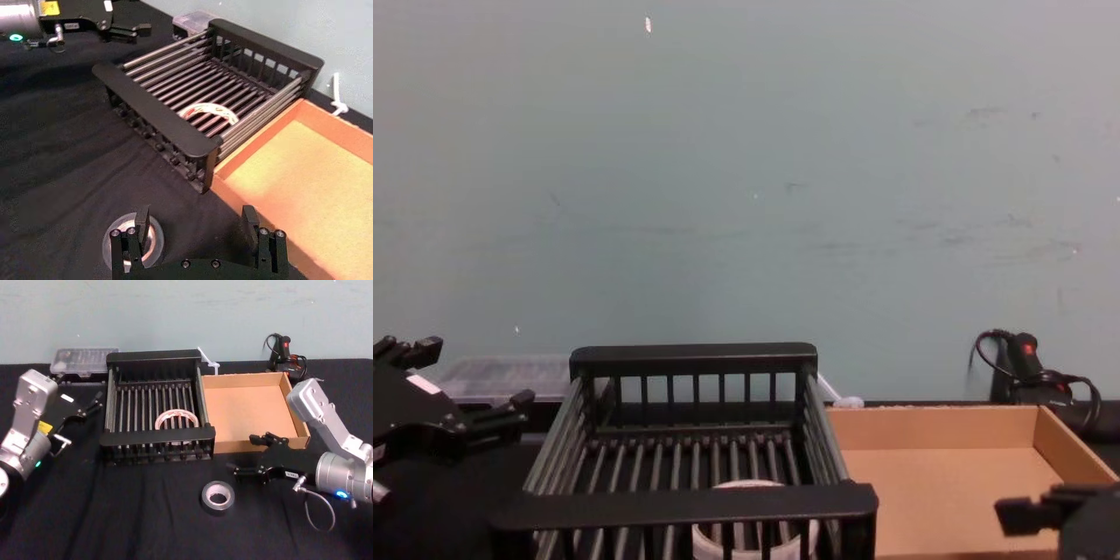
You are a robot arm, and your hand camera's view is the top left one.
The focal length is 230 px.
What's the range from the camera to the silver tape at pixel (x=156, y=236)? Reply in plain English. Answer: Roughly 0.229 metres.
distance camera the spot at (x=85, y=97)
Reply in plain English. Answer: Around 0.412 metres.
Distance of the spot at (x=108, y=261) from the lens? Reply in plain English. Answer: Estimated at 0.215 metres.
Give me the range from the camera to the spot at (x=59, y=41). Reply in plain English. Answer: About 0.326 metres.
